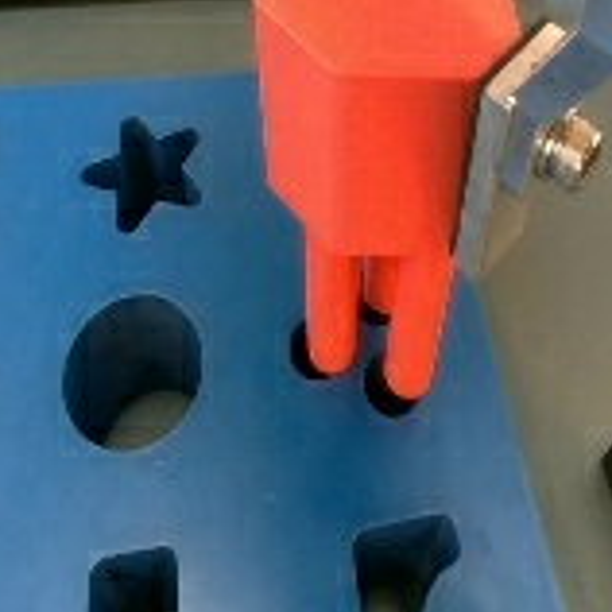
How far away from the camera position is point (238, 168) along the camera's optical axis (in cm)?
23.4

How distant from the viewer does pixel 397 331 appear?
0.157 meters

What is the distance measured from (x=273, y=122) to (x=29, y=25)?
0.892ft

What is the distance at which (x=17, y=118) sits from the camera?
0.241 m

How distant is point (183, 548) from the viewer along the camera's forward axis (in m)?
0.172

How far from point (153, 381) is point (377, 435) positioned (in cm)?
9.6

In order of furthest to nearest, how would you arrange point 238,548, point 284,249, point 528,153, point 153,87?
point 153,87, point 284,249, point 238,548, point 528,153

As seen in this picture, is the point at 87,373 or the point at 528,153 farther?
the point at 87,373

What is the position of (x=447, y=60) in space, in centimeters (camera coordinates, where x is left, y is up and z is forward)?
(-2.6, 3.4, 10.8)

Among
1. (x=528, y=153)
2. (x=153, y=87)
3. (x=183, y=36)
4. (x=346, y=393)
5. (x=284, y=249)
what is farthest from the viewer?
(x=183, y=36)

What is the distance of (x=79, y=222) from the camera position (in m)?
0.219

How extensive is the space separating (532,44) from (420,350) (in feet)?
0.227

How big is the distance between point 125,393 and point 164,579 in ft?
0.217

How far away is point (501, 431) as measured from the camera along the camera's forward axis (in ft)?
0.621

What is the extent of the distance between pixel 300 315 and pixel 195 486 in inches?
2.12

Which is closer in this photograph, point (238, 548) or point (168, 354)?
point (238, 548)

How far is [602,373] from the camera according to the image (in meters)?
0.257

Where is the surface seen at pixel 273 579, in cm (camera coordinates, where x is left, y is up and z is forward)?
(0.9, -5.6, 16.8)

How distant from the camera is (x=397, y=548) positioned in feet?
0.627

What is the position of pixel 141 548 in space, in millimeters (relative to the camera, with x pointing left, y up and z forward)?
(45, -50, 171)

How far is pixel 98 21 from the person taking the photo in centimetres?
34.7

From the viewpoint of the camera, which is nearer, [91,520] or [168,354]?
[91,520]

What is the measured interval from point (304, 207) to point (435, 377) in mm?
83
